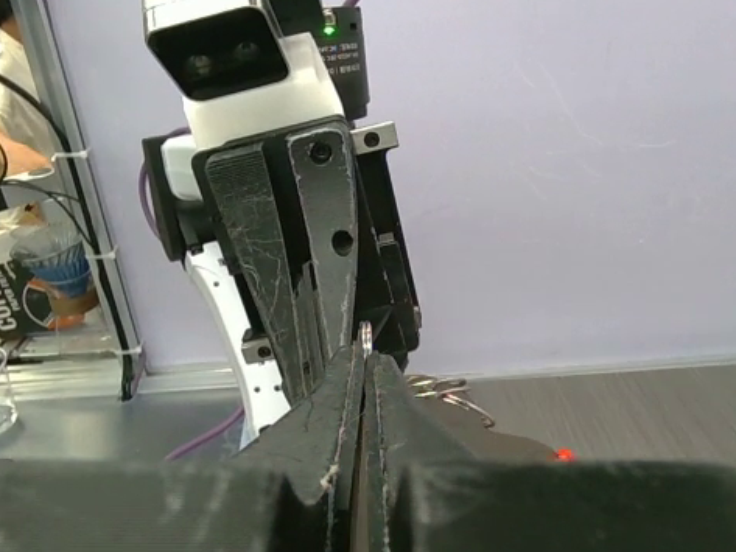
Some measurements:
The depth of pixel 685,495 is 33 millimetres.
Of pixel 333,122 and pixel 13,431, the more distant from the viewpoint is pixel 13,431.
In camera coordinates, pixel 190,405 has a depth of 810 millimetres.
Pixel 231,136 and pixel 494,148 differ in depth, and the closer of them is pixel 231,136.
